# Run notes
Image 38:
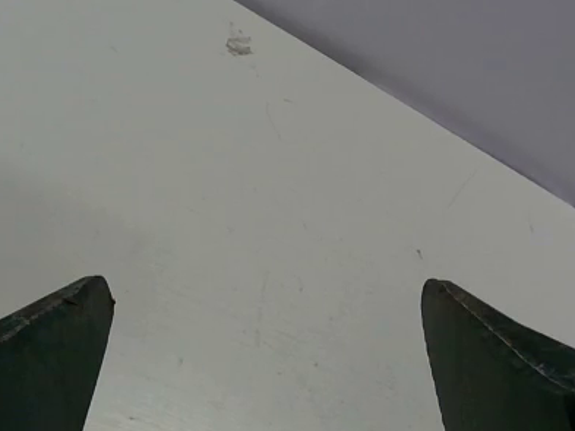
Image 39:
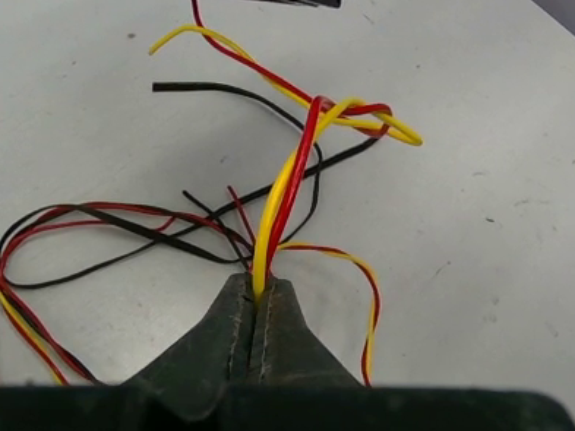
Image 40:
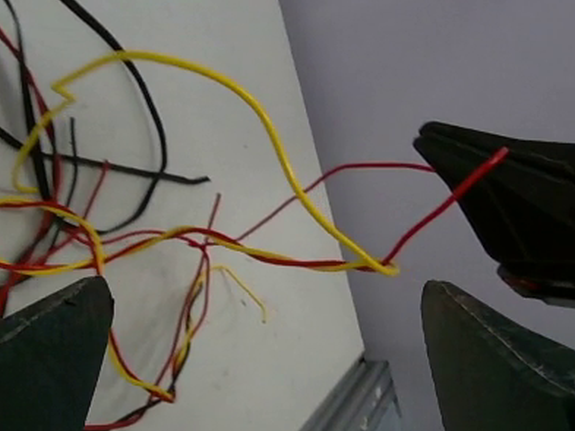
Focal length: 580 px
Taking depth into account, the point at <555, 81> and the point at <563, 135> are 6.6 centimeters apart.
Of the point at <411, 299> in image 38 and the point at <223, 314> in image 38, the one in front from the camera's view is the point at <223, 314> in image 38.
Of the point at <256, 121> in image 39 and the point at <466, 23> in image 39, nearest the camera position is the point at <256, 121> in image 39.
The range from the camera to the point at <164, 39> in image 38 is 52.6 centimeters.
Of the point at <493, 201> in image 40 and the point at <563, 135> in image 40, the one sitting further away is the point at <563, 135> in image 40.
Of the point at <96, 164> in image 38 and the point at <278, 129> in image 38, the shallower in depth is the point at <96, 164> in image 38.
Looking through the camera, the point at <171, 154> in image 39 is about 45.6 centimeters away.
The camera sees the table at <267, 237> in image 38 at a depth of 49.2 centimeters.
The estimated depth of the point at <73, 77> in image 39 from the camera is 46.5 centimeters.
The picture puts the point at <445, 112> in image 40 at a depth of 74.9 centimeters.
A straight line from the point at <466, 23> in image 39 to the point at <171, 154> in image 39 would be 34.7 centimeters long.
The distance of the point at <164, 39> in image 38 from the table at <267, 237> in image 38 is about 20.7 centimeters.
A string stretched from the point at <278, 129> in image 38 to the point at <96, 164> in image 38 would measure 17.4 centimeters.
